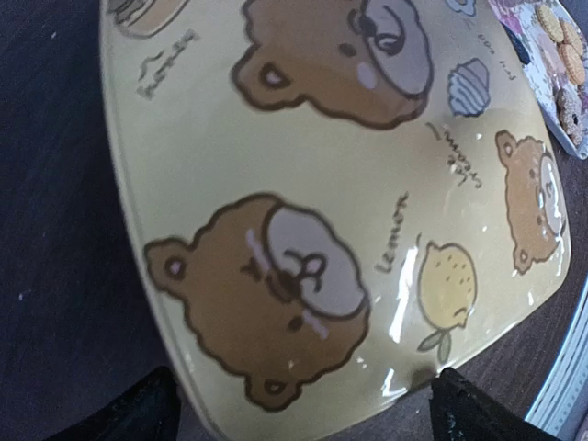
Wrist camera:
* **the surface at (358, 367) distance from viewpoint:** 8 cm.
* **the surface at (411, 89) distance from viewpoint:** 9 cm.
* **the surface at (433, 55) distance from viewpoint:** 10 cm.
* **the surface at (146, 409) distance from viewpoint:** 7 cm.
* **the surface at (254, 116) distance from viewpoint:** 8 cm.
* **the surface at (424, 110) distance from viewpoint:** 9 cm.
